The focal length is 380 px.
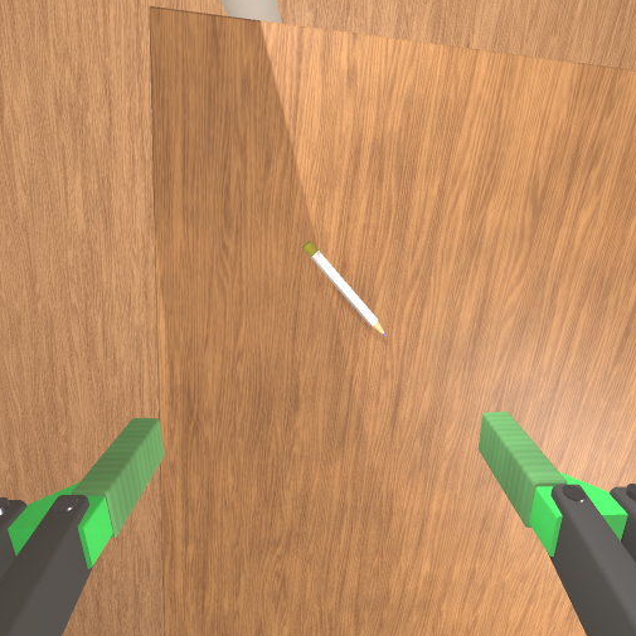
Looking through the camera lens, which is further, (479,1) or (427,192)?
(479,1)

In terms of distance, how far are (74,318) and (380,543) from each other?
1.207 m

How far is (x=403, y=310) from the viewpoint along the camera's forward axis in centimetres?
40.2

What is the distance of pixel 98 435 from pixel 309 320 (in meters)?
1.340

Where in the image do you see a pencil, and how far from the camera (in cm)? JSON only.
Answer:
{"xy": [343, 286], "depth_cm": 38.5}

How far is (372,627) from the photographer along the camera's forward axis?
546 mm

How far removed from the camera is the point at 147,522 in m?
1.537

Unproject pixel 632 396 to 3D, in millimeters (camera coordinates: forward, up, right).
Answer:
(431, -89, 362)

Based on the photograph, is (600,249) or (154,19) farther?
(600,249)

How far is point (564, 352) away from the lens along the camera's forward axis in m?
0.415

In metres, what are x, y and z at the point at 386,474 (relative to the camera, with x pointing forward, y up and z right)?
(0.466, -0.188, 0.083)

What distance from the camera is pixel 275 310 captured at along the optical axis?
1.324 ft

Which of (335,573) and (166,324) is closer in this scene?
(166,324)

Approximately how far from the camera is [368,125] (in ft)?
1.140

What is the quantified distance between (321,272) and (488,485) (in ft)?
1.098

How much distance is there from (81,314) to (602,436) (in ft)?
4.562

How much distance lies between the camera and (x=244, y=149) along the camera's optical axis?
0.355 meters

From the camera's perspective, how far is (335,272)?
0.382m
